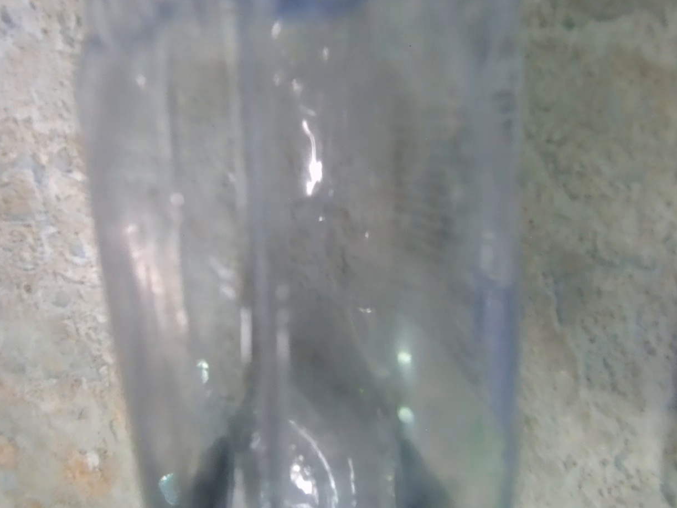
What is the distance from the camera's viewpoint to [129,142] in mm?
76

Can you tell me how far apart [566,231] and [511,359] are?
3.2 centimetres

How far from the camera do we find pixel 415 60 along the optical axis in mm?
78

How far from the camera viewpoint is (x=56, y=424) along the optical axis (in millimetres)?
91

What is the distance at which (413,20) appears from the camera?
0.251 feet

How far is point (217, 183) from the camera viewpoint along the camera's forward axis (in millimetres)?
80

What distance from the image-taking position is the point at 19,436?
0.091m

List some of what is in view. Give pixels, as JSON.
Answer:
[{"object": "small clear bottle", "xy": [301, 189]}]

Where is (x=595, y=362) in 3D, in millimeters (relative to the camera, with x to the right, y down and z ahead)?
(63, 25, 100)

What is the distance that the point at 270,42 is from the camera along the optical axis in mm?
75

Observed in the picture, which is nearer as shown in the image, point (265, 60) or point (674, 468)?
point (265, 60)

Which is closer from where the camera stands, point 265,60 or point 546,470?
point 265,60

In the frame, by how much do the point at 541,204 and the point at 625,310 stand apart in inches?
1.34

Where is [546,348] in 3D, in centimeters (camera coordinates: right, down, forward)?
(5.1, 2.2, 9.7)

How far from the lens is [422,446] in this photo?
0.100 meters

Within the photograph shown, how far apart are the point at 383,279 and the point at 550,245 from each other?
39 mm
